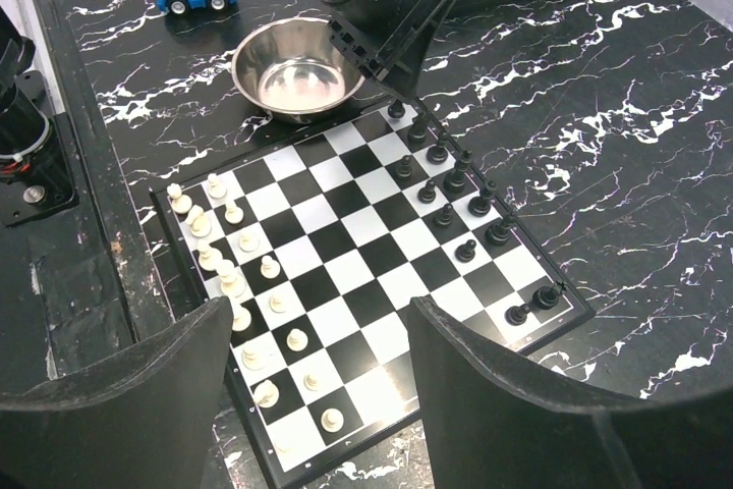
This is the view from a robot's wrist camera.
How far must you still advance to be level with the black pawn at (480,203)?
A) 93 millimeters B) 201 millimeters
B
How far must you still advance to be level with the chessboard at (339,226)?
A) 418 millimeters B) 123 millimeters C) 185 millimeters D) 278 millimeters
C
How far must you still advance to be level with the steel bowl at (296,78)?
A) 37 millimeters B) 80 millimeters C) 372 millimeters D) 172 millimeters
C
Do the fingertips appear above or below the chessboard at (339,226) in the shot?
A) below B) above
A
